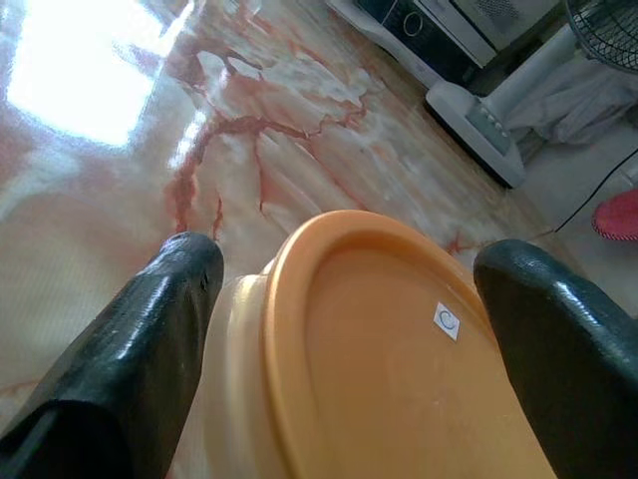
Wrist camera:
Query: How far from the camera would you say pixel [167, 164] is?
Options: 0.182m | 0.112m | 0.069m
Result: 0.182m
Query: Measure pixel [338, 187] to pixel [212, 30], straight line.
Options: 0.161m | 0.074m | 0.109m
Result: 0.161m
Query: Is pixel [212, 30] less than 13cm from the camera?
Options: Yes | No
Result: No
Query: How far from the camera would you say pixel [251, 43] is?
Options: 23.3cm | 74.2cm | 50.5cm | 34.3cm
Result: 34.3cm
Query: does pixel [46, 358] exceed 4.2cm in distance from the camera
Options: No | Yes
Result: Yes
